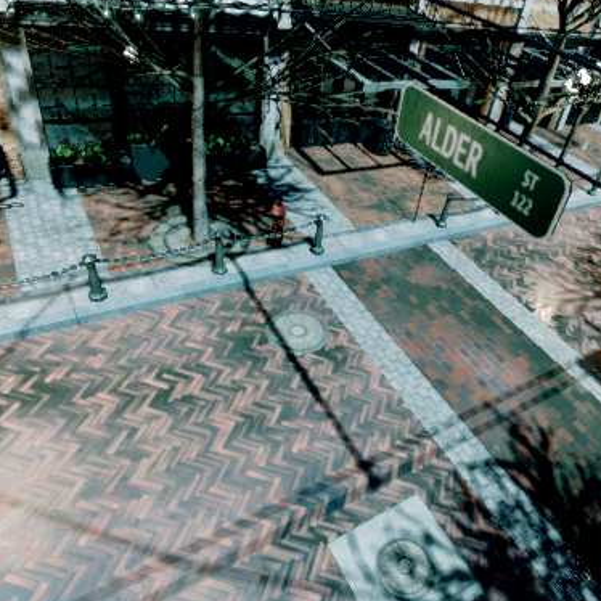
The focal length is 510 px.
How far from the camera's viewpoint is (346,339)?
886cm

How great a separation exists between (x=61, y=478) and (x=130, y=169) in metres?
7.01

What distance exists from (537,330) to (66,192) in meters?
9.91

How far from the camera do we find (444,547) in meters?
6.24

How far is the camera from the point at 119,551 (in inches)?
242

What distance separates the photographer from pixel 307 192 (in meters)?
12.4

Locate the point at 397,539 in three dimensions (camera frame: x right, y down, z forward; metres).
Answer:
(1.23, 2.88, 6.30)

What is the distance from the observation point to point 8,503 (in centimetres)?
652

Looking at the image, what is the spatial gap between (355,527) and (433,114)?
4.95 m

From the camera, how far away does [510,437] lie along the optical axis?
7.49 meters

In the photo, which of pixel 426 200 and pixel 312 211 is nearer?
pixel 312 211

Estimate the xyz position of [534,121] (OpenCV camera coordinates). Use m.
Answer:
(5.85, -4.48, 11.82)

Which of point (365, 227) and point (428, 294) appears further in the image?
point (365, 227)

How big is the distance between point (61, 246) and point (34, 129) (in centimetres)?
284

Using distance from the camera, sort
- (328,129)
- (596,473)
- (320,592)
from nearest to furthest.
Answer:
(320,592)
(596,473)
(328,129)

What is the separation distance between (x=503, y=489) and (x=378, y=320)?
11.7 feet

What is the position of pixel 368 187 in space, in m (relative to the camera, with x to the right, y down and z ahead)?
(1.82, -2.94, 12.99)

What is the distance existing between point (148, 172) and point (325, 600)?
9.32 meters

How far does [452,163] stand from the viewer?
369 cm

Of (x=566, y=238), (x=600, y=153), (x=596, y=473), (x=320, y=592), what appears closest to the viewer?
(x=320, y=592)

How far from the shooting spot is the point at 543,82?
11.2 meters

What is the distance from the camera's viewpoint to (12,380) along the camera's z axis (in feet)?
25.7

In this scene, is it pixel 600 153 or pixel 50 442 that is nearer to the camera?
pixel 50 442
